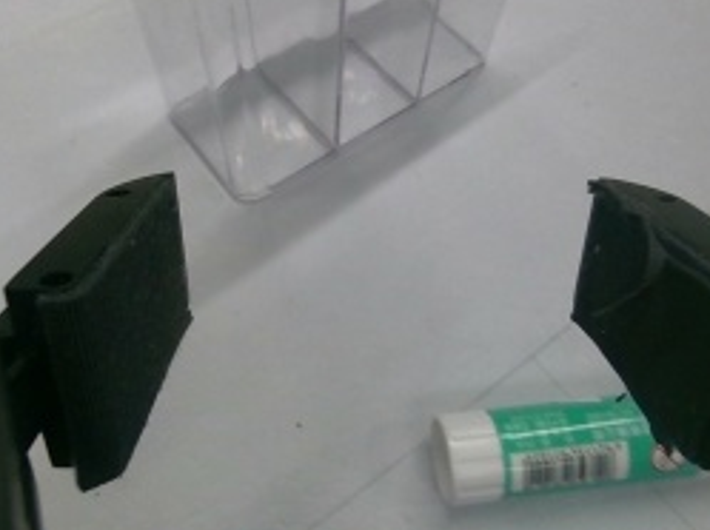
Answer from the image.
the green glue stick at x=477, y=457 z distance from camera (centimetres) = 16.4
